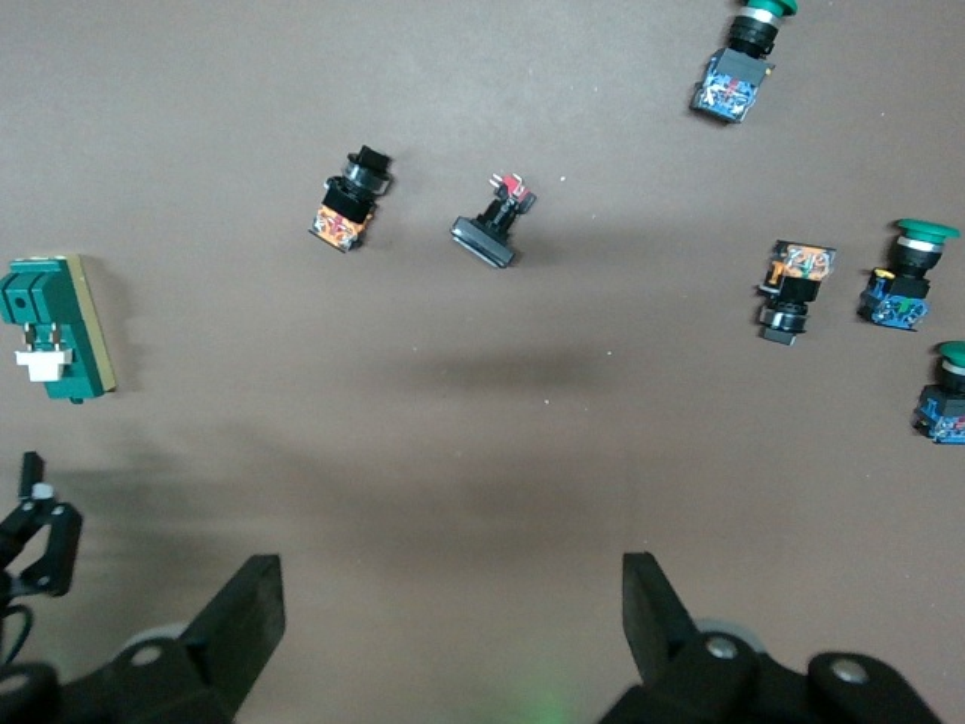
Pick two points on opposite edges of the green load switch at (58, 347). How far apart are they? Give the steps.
Real size: about 12.4 cm
Edge pixels: (32, 258), (74, 401)
Apparent size = sqrt((74 - 32)^2 + (401 - 258)^2) = 149 px
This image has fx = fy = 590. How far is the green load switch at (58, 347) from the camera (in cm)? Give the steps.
Distance from the camera = focal length * real size / apparent size = 590 * 12.4 / 149 = 49.1 cm
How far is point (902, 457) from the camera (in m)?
0.503
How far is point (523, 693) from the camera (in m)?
0.623
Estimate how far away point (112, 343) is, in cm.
51.7
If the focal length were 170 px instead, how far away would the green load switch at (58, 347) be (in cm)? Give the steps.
Distance from the camera = focal length * real size / apparent size = 170 * 12.4 / 149 = 14.1 cm
